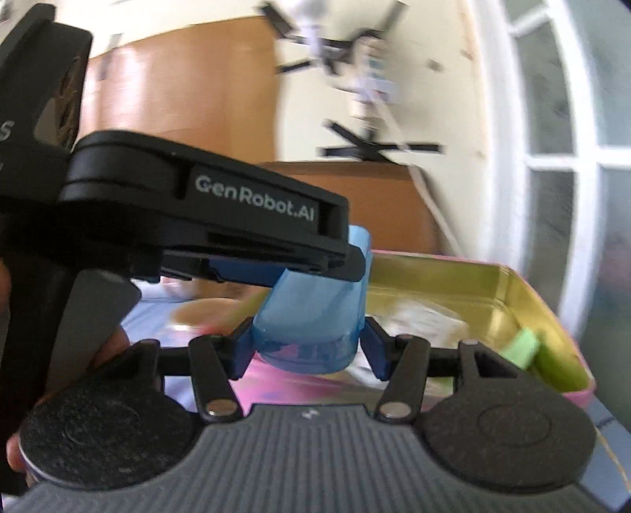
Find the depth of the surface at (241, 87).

471 mm

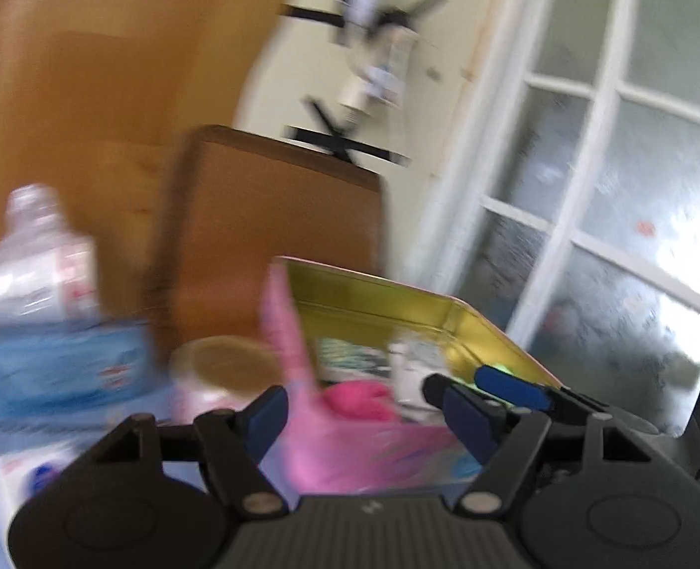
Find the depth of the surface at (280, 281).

390 mm

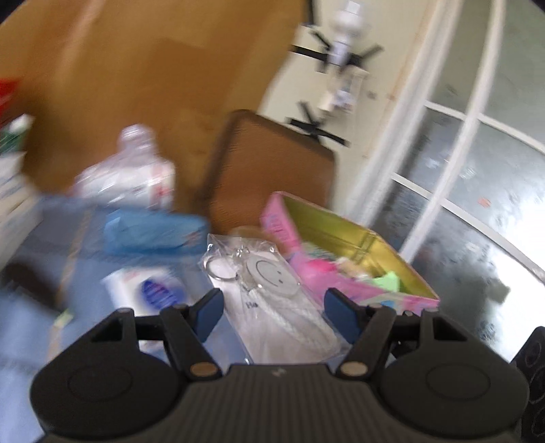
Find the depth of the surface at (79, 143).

340 mm

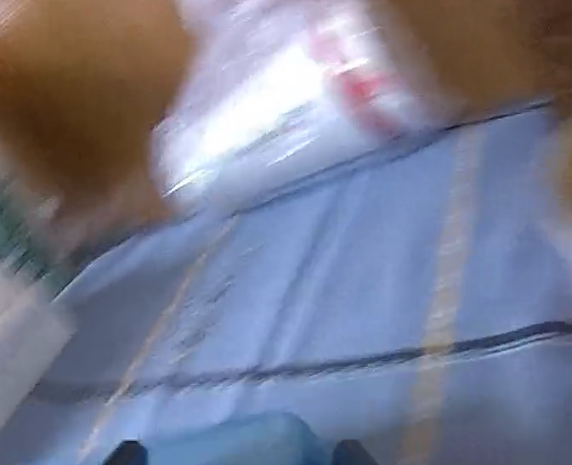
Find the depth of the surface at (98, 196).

543 mm

